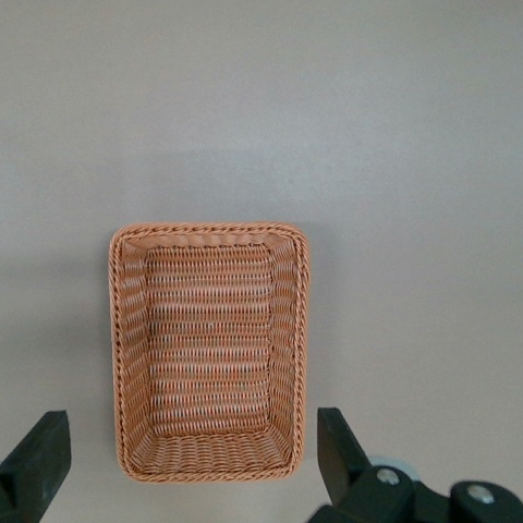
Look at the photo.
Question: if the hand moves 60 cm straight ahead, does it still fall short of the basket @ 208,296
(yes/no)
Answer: no

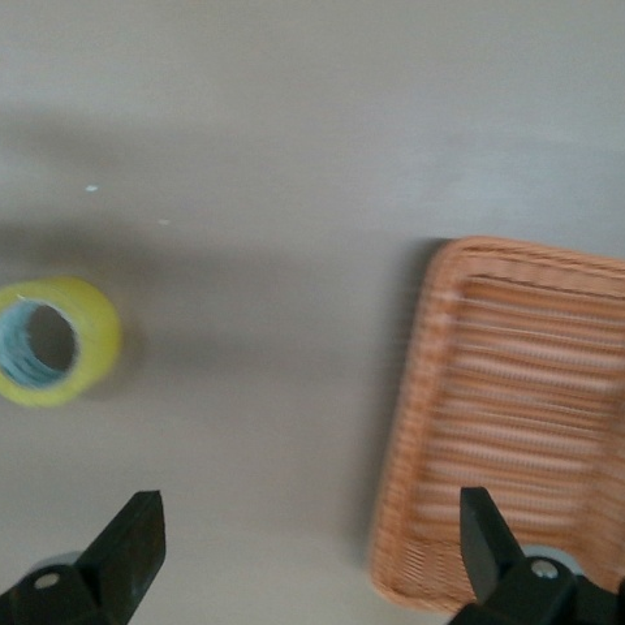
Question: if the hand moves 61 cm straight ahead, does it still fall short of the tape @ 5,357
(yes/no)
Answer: no

